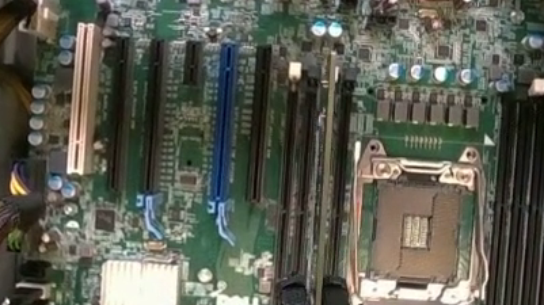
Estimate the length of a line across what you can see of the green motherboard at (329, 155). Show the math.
True size ≈ 26.6 cm
Endpoints: (46, 162), (501, 152)
Size in the image = √((501 − 46)² + (162 − 152)²) = 455 px
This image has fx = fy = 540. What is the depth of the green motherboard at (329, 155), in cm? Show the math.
Distance = focal length × true size / size in the image = 540 × 26.6 / 455 = 31.6 cm
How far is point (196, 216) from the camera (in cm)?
31.4
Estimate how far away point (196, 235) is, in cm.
31.4
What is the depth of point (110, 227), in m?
0.314
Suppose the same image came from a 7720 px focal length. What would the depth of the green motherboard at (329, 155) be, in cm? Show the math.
Distance = focal length × true size / size in the image = 7720 × 26.6 / 455 = 451.3 cm
